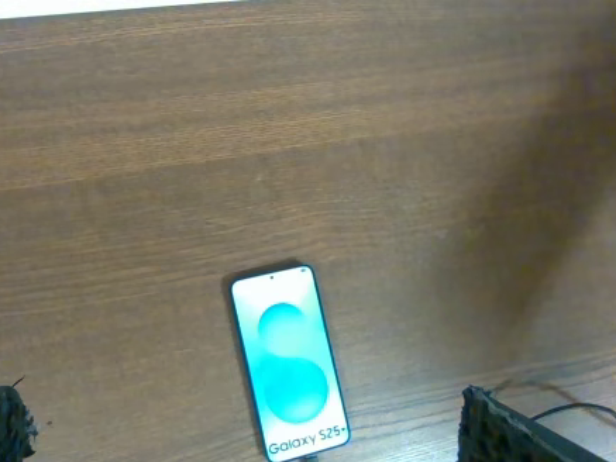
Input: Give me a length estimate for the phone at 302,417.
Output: About 15.5cm.
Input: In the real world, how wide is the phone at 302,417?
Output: About 7.3cm.
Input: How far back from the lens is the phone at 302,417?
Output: About 38.5cm.
